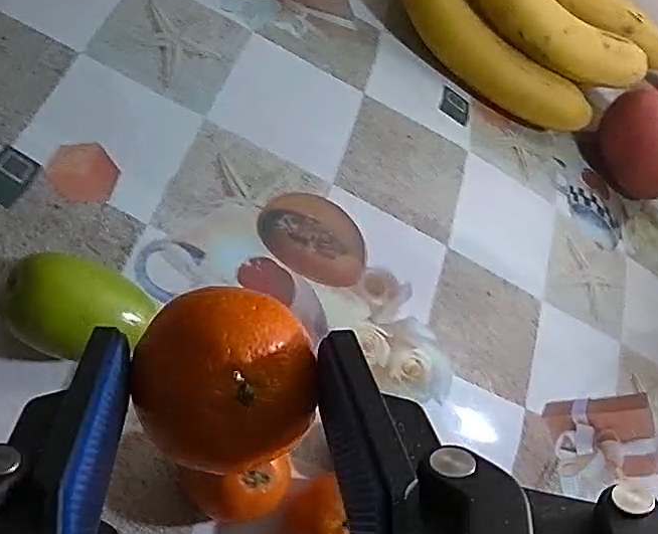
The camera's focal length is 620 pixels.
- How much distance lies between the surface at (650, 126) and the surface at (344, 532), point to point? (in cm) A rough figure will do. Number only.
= 31
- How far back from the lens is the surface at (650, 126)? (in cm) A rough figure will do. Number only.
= 36
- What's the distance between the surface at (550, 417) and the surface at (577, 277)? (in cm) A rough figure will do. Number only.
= 9
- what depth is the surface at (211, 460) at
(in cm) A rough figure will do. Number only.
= 12
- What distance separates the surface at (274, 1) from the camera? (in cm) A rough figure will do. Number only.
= 32
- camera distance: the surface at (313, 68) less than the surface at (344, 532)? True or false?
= False
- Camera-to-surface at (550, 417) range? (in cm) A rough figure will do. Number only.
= 30
